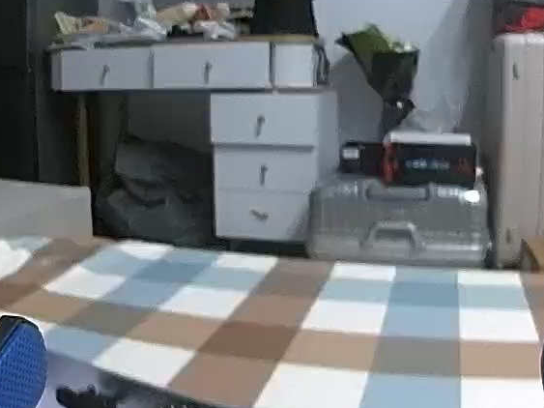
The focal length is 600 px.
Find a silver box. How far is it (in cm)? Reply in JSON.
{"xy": [363, 220], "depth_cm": 152.5}
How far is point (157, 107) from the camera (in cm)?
232.3
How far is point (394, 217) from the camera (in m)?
1.50
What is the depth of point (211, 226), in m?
2.02
